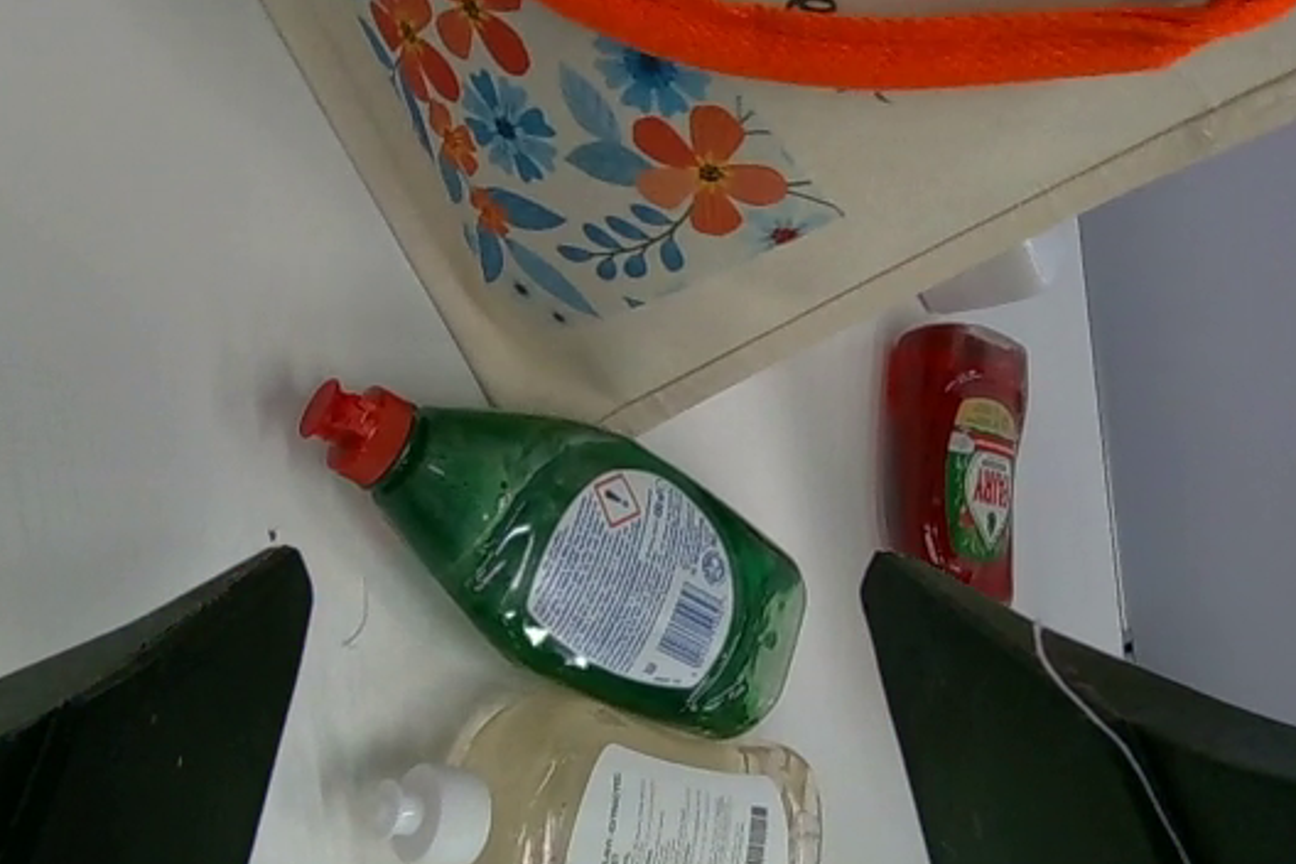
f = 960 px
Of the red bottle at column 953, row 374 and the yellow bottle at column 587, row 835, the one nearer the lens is the yellow bottle.
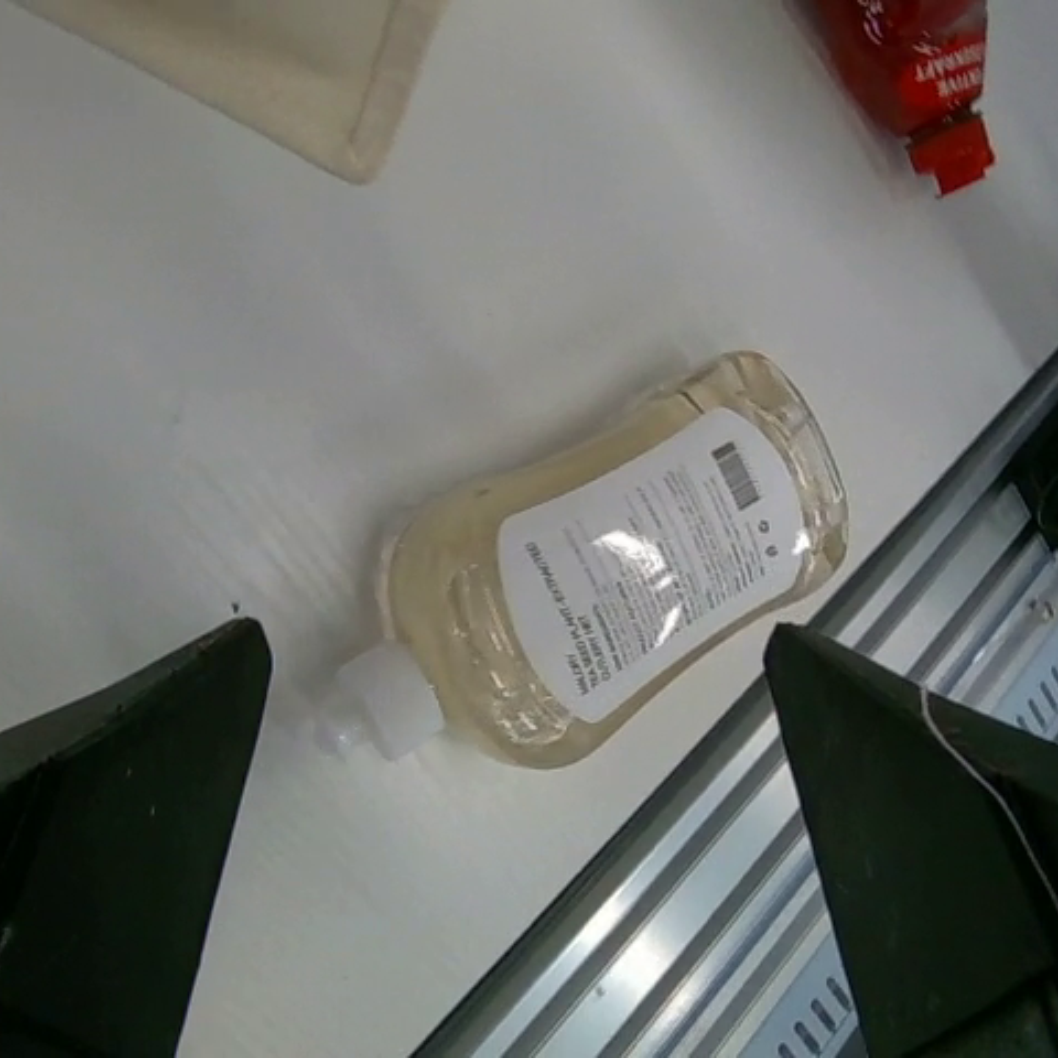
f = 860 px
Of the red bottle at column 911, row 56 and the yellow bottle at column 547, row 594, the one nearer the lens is the yellow bottle.
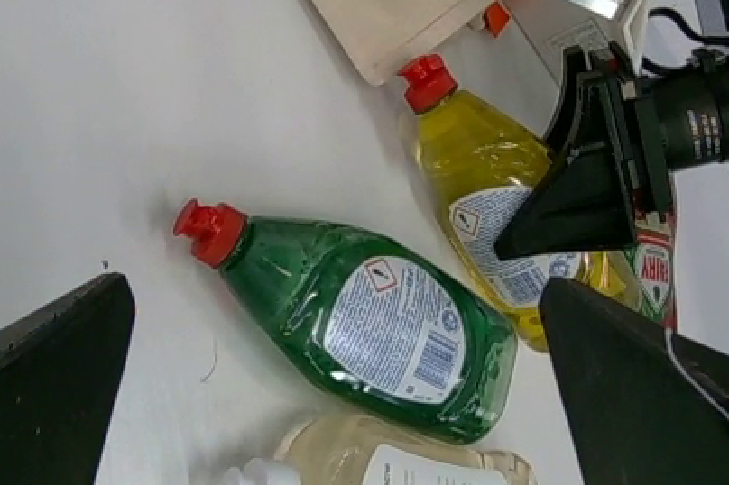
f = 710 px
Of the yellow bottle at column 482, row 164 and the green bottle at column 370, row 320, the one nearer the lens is the green bottle.
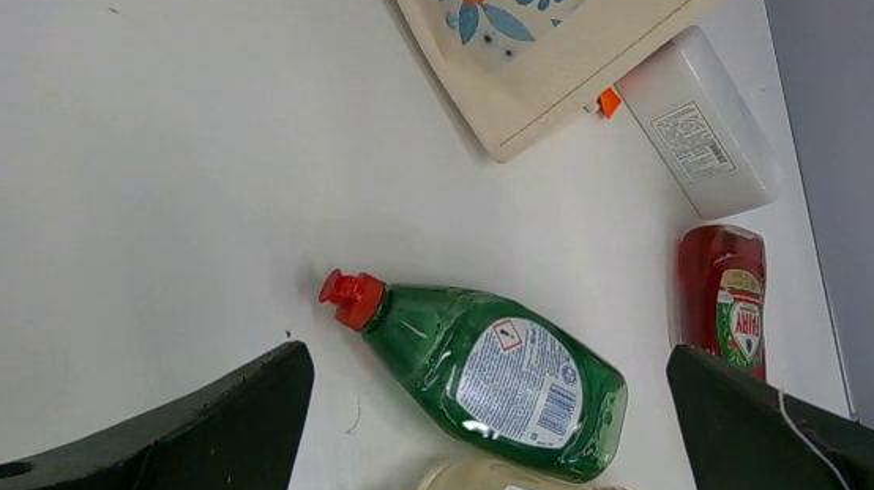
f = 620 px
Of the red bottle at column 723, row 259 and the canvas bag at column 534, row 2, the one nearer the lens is the canvas bag.
